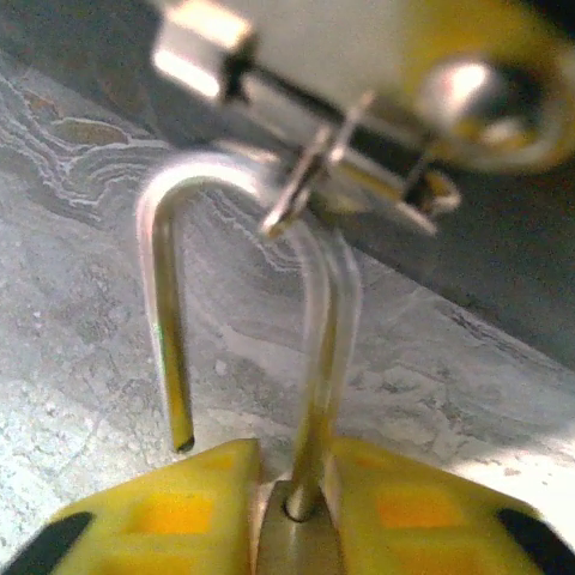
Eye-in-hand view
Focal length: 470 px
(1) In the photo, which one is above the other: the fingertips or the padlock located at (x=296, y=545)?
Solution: the fingertips
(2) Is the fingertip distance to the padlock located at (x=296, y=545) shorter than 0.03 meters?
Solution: yep
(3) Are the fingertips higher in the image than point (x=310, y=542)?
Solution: yep
